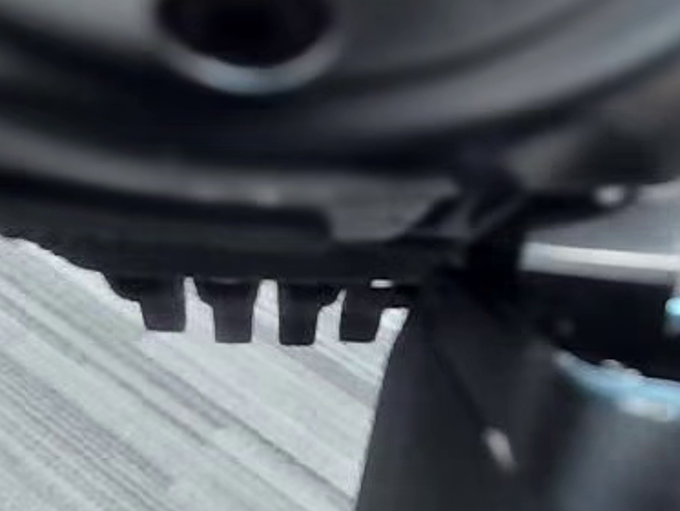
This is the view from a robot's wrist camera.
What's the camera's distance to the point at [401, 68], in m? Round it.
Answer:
approx. 0.05 metres
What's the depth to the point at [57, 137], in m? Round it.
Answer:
approx. 0.05 metres
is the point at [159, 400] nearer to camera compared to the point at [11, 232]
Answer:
no
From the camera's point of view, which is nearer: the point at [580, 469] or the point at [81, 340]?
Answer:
the point at [580, 469]
